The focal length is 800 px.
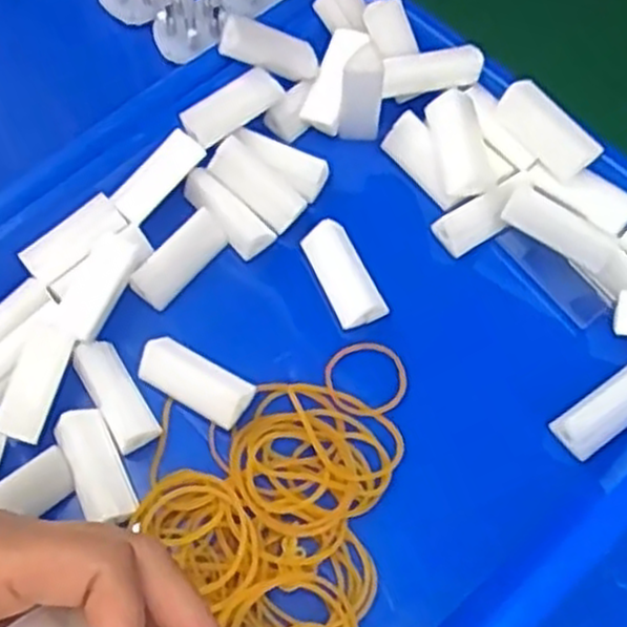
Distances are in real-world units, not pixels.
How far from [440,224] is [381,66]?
7.2 cm

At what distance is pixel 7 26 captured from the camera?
1.308 ft

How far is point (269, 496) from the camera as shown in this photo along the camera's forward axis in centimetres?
29.9

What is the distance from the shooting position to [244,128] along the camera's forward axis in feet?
1.17

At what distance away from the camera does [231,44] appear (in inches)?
13.80

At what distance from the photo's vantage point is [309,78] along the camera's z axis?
1.246ft

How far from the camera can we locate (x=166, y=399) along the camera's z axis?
12.60 inches

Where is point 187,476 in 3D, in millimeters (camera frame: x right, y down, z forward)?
(-49, 62, 300)

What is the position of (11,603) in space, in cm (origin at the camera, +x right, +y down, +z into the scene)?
(-7.9, 7.5, 20.1)

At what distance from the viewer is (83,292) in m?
0.32

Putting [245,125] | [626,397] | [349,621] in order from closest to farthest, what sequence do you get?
1. [349,621]
2. [626,397]
3. [245,125]

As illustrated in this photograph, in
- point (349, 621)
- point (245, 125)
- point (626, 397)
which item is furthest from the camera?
point (245, 125)

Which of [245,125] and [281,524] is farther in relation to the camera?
[245,125]

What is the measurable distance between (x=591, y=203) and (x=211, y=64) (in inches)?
7.00

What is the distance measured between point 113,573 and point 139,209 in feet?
0.60

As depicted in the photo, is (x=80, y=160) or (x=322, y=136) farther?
(x=322, y=136)

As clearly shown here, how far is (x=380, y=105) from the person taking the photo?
371 millimetres

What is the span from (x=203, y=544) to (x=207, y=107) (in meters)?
0.19

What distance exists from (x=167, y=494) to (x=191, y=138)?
0.15 metres

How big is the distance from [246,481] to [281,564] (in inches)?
1.33

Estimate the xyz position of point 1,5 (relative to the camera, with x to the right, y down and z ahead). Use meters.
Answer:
(-0.163, -0.160, 0.402)

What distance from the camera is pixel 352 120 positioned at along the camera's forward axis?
1.221 ft

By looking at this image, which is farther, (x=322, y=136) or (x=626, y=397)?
(x=322, y=136)
